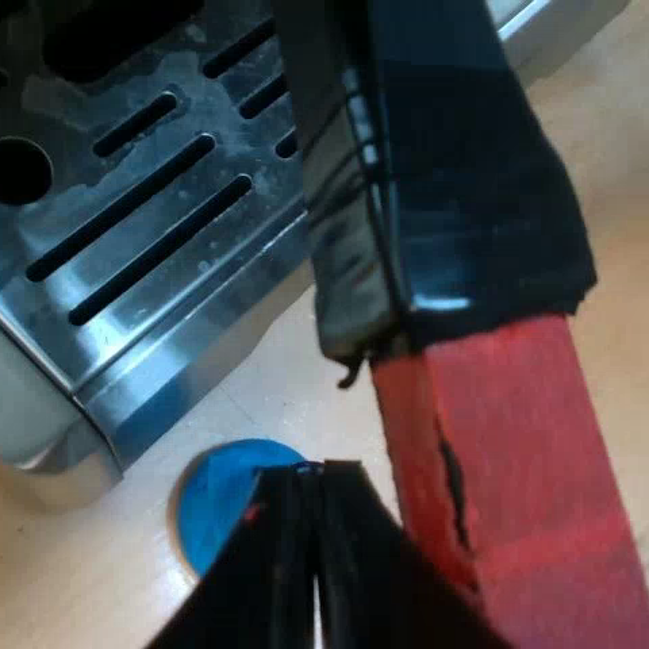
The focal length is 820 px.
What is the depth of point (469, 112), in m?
0.100
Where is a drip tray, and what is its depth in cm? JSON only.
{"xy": [119, 203], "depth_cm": 22.3}
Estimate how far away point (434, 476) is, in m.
0.094
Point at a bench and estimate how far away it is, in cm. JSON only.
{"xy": [646, 271], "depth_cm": 34.1}
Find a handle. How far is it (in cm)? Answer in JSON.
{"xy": [444, 176], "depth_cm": 9.7}
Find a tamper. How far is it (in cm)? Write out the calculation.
Pixel: (214, 500)
Endpoints: (178, 540), (267, 440)
Apparent size = √((267 − 178)² + (540 − 440)²) = 134 px
Real size ≈ 4.2 cm
Distance from the camera = focal length × real size ÷ apparent size = 820 × 4.2 ÷ 134 = 25.7 cm
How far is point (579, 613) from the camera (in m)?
0.091
